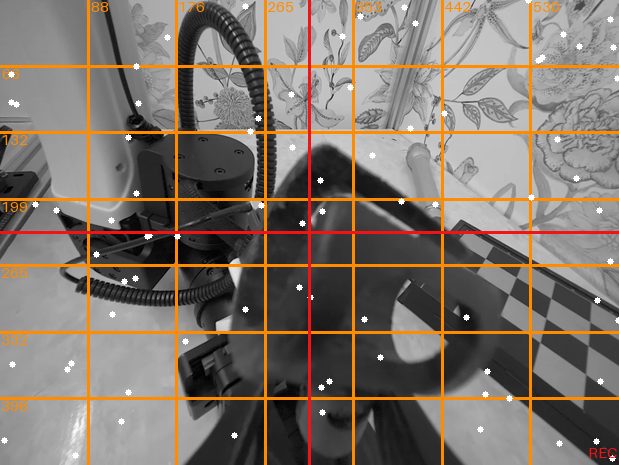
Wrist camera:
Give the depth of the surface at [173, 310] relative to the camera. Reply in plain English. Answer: I'd estimate 26.7 centimetres.
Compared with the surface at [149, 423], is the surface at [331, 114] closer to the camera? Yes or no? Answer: no
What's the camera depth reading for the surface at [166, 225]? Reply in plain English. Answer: I'd say 18.2 centimetres.
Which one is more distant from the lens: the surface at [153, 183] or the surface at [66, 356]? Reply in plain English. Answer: I think the surface at [66, 356].
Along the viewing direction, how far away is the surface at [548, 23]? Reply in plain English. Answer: The surface at [548, 23] sits about 37.6 centimetres away.
